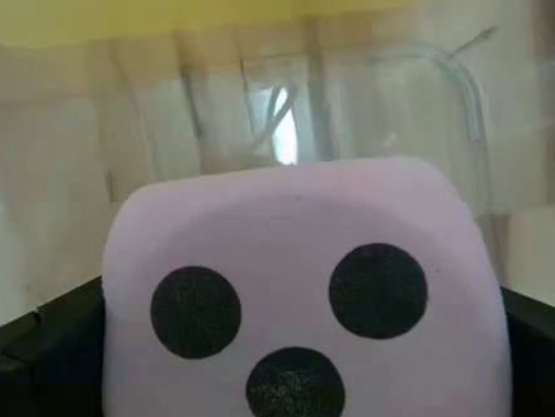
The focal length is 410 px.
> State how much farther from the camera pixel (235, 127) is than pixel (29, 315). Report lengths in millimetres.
87 mm
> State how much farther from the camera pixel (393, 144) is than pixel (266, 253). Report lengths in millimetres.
90 mm
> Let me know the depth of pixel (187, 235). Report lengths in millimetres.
74 mm
